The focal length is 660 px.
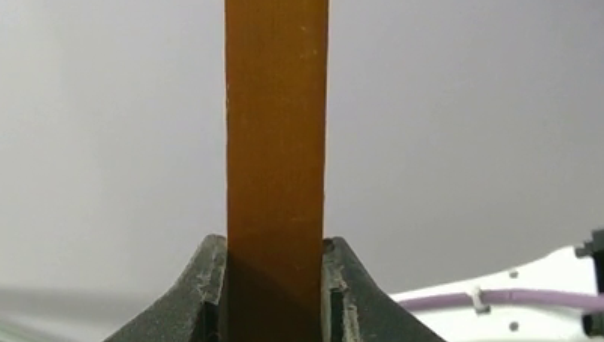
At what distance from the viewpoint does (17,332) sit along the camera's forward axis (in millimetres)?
859

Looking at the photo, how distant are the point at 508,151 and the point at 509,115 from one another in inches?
1.58

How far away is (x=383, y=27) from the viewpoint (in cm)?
68.7

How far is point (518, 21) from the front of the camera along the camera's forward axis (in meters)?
0.670

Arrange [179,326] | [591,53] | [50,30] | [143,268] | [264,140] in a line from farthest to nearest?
[143,268] → [50,30] → [591,53] → [264,140] → [179,326]

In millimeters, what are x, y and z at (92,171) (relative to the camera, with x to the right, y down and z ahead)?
(-251, 0, 776)

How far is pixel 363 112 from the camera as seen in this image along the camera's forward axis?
719 millimetres

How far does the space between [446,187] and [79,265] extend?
0.463 metres

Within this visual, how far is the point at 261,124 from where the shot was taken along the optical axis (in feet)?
0.424

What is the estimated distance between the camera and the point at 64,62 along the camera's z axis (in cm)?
73.6

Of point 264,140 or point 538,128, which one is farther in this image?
point 538,128

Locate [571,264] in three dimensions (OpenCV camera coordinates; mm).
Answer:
(139, 48, 340)

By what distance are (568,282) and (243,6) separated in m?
0.270

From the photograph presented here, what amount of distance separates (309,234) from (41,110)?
701 millimetres

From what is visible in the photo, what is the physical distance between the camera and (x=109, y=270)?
81.7 centimetres

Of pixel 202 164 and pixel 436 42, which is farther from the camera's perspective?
pixel 202 164

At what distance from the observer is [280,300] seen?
13.7cm

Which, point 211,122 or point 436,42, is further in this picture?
point 211,122

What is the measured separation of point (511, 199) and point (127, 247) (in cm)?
45.9

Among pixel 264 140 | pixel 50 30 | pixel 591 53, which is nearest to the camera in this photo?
pixel 264 140

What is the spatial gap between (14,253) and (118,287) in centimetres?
14.2

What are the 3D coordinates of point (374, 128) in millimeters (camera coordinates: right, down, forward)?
(79, -46, 724)

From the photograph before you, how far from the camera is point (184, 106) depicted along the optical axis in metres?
0.734
